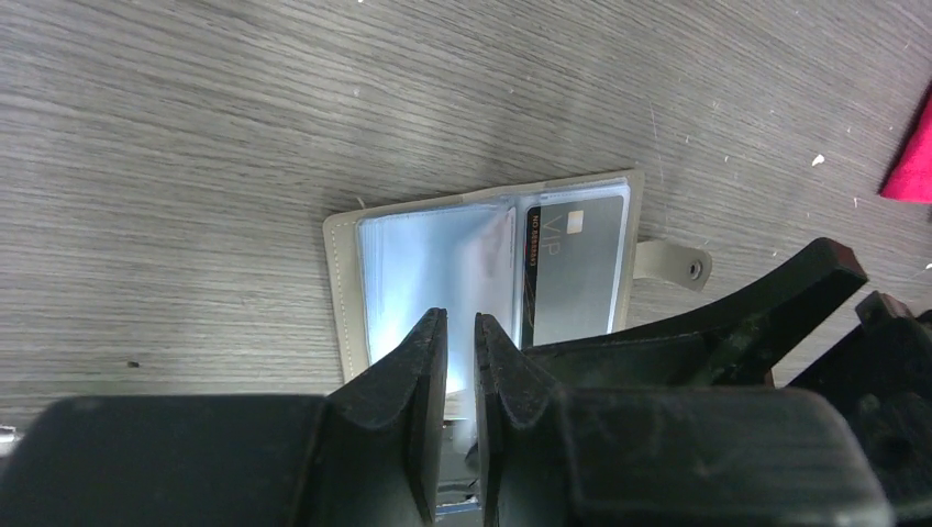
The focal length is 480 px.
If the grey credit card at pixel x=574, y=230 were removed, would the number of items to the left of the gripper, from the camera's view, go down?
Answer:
No
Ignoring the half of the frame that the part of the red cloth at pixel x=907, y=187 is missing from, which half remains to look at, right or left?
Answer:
Right
